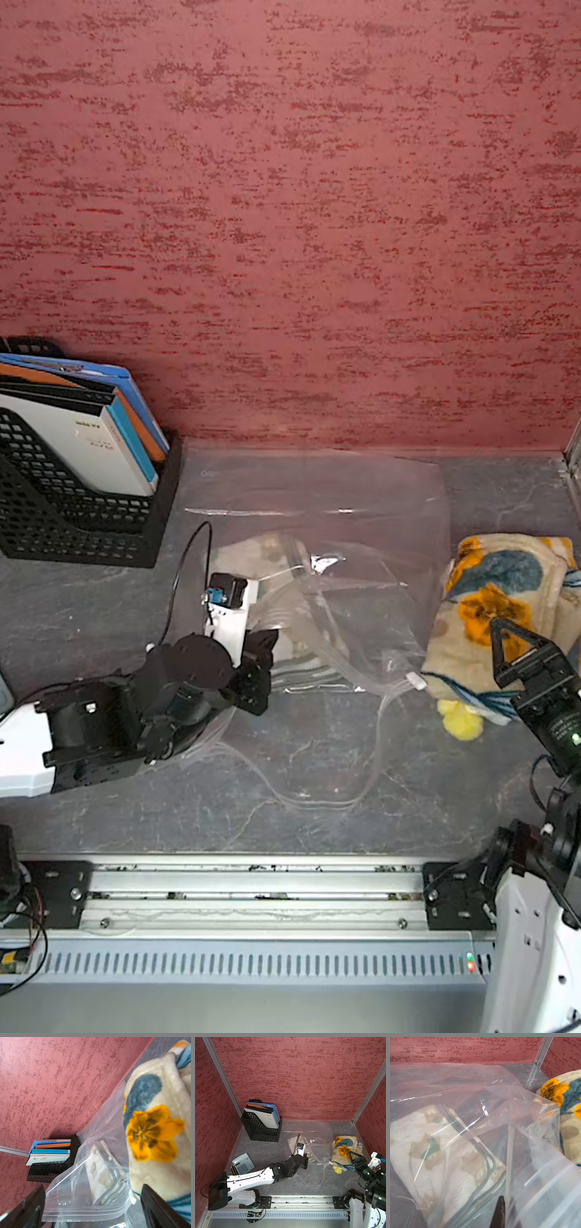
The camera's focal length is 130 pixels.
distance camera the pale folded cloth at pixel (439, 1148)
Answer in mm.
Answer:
316
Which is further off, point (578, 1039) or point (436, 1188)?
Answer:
point (578, 1039)
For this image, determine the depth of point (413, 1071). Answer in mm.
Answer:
494
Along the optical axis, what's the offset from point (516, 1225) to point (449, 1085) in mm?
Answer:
411
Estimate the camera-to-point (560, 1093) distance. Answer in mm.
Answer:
307
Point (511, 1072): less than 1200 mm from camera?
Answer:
yes
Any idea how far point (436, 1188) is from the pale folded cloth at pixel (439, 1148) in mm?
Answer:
77
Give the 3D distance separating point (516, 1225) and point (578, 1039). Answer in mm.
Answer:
728
